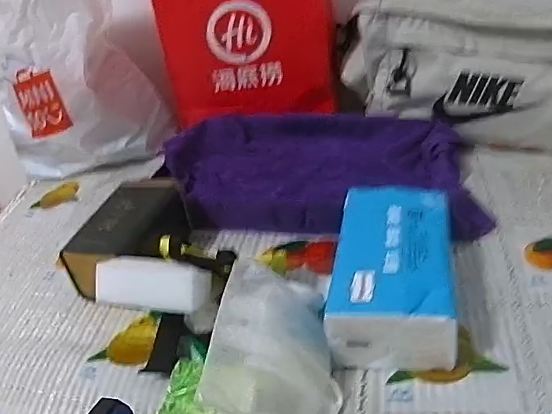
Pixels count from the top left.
**Question:** is the white bag at (x=57, y=67) left or right of the blue tissue pack in this picture? Format: JSON
**Answer:** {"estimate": "left"}

**Question:** With the wrist camera held in place, toward which side should the grey Nike bag at (x=489, y=84) be moved to centre it horizontally in the image? Format: JSON
**Answer:** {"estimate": "left"}

**Question:** From the white sponge block at (x=151, y=284), is the grey Nike bag at (x=489, y=84) down or up in the frame? Format: JSON
**Answer:** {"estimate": "up"}

**Question:** quick one: does the grey Nike bag at (x=489, y=84) move right or left to get to the dark box at (x=119, y=229)? Format: JSON
**Answer:** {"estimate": "left"}

**Question:** Where the white sponge block at (x=151, y=284) currently is, that's where the purple towel at (x=317, y=170) should go; what's the move in the camera's left/right, up/down and forward/back directions? Use cm. No need to be exact. Positive means right and up and forward. Format: JSON
**Answer:** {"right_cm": -11, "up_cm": -13, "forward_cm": -23}

**Question:** Robot gripper fingers open to 20 cm: is the blue tissue pack narrow enough to fit between them? Format: JSON
**Answer:** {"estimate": true}

